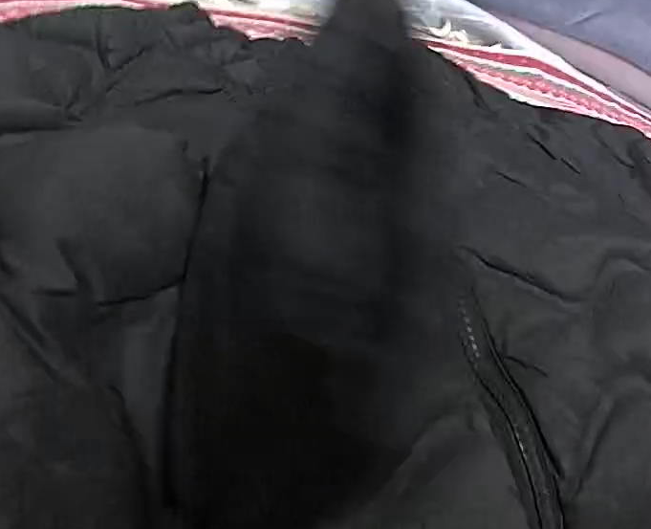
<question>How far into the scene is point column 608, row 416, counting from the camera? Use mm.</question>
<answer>Roughly 174 millimeters.</answer>
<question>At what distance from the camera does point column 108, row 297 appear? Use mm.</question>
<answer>Roughly 134 millimeters.</answer>
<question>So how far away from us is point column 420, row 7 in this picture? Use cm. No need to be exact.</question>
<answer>Roughly 52 centimeters.</answer>
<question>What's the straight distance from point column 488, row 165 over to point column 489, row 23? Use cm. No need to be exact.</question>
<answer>Roughly 33 centimeters.</answer>
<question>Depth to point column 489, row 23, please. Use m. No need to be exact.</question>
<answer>Roughly 0.53 meters.</answer>
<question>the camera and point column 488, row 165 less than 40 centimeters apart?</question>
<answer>Yes.</answer>
